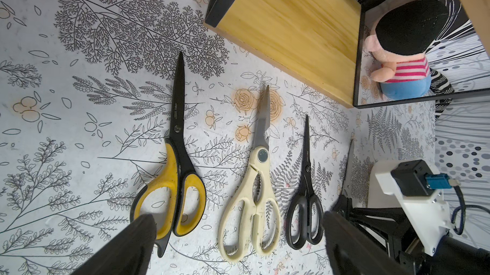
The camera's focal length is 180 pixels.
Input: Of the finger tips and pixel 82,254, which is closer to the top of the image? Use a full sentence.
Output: The finger tips are closer to the top edge than pixel 82,254.
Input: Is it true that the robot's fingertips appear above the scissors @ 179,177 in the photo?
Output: No.
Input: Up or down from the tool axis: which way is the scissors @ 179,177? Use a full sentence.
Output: To aim directly at the scissors @ 179,177, the end effector must shift, in its own frame, down.
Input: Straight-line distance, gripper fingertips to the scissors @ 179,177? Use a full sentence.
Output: The gap between the jaw tips and the scissors @ 179,177 is about 3.8 inches.
